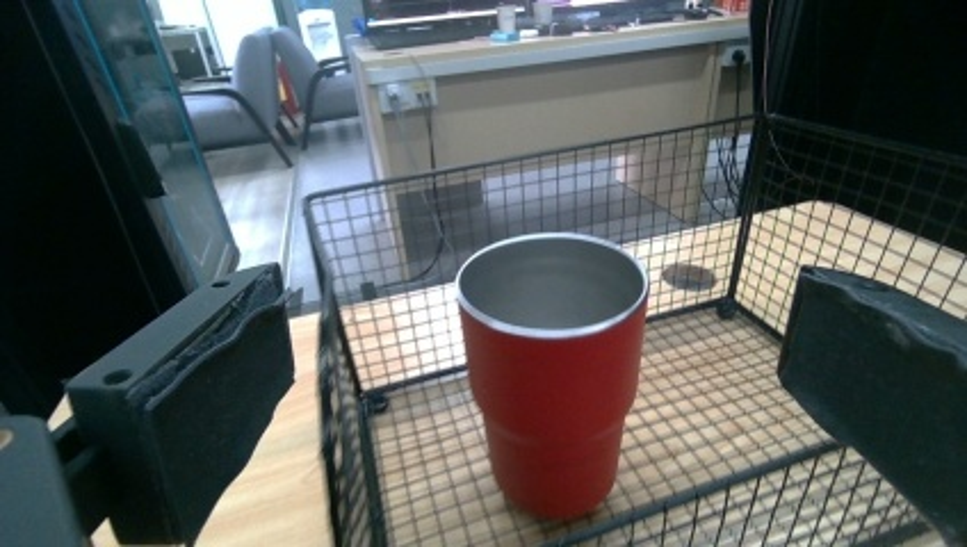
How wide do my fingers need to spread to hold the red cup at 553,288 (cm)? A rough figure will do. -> 7 cm
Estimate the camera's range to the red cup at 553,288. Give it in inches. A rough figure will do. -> 10 in
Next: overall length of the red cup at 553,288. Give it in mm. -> 147 mm
